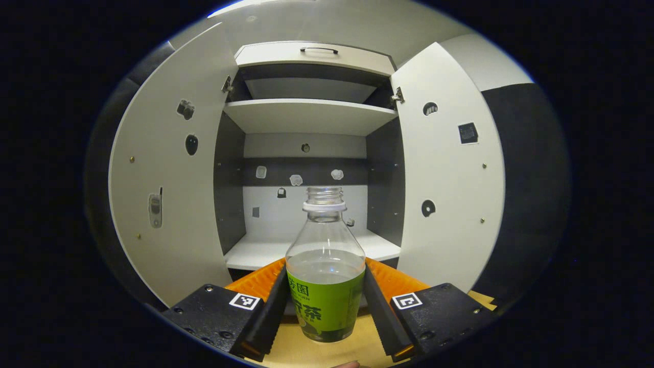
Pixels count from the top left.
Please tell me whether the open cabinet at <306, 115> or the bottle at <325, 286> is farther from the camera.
It's the open cabinet.
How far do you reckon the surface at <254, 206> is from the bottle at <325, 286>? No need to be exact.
They're about 53 centimetres apart.
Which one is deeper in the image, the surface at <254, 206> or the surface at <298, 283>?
That would be the surface at <254, 206>.
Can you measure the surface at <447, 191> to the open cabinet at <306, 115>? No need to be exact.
Just about 42 centimetres.
